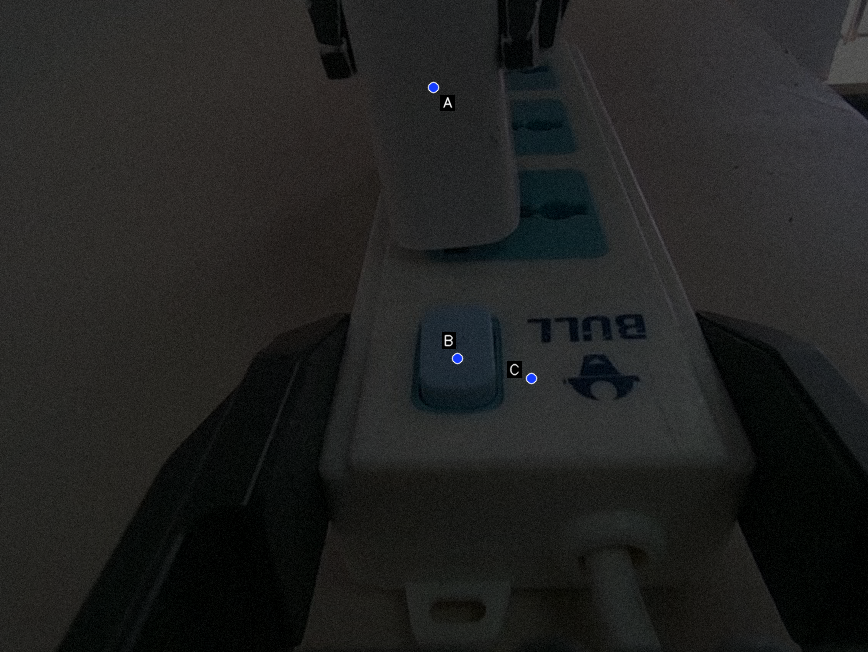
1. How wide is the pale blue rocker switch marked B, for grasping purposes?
Approximately 0.012 m
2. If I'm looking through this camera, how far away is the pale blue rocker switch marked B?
Approximately 0.085 m
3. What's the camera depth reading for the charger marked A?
Approximately 0.088 m
